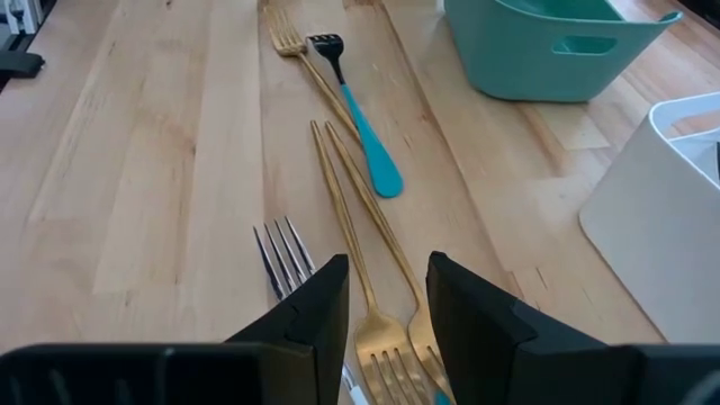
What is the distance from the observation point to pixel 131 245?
210 mm

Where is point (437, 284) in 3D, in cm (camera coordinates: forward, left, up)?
(9.6, -2.1, -2.1)

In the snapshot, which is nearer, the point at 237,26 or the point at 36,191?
the point at 36,191

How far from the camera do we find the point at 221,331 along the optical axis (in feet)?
0.608

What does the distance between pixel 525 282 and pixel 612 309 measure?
0.050 m

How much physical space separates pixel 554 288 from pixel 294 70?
26.2 cm

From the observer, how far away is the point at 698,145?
9.23 inches

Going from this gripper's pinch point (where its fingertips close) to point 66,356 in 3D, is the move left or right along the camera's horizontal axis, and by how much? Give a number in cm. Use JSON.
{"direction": "left", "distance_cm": 3.8}

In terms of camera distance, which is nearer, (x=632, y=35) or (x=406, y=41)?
(x=632, y=35)

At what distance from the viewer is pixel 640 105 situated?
0.326m

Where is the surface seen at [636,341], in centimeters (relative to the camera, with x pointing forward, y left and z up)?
(19.7, -15.2, -7.5)

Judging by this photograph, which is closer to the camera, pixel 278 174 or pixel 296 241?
pixel 296 241

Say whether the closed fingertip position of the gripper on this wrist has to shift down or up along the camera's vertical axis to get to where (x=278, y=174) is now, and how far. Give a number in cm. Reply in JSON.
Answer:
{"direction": "up", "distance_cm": 3.9}

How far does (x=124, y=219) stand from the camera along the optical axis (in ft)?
0.721

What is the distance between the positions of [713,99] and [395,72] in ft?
0.709

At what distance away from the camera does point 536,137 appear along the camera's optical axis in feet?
0.950

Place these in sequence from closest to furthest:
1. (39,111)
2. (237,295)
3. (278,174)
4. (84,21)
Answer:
(237,295), (278,174), (39,111), (84,21)

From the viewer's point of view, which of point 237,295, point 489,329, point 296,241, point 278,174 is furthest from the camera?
point 278,174

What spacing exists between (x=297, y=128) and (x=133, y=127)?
11.9cm

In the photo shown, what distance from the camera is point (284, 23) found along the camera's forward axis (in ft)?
1.199

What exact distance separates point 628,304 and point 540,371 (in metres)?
0.206

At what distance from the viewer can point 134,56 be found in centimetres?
31.7

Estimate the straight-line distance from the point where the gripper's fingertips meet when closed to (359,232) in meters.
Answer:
0.117

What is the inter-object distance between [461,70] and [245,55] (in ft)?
0.651

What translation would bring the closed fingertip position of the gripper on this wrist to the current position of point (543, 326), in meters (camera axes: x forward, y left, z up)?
(-0.045, -0.022, -0.003)

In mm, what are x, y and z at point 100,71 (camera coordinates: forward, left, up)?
(301, 214, 111)

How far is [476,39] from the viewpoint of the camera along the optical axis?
0.295 metres
